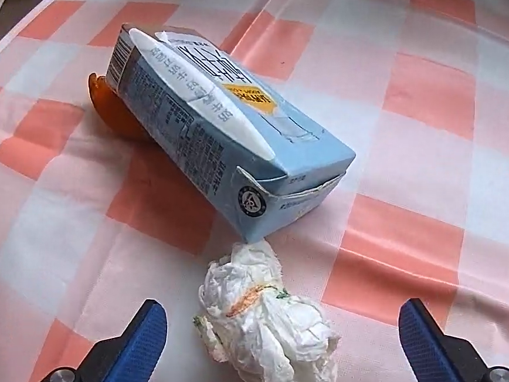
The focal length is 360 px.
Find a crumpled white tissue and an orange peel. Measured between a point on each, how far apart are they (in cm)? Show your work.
Crumpled white tissue: at (268, 340), depth ≈ 10.4 cm
Orange peel: at (110, 111), depth ≈ 17.3 cm
Gap across the image ≈ 12.9 cm
Depth gap = 17.3 − 10.4 = 6.9 cm
Total distance = √(gap across the image² + depth gap²) = √(12.9² + 6.9²) = 14.6 cm
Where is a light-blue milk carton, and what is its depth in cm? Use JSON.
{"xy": [221, 134], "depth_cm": 12.0}
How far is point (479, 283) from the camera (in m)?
0.147
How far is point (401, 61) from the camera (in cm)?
20.8
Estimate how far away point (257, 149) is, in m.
0.114
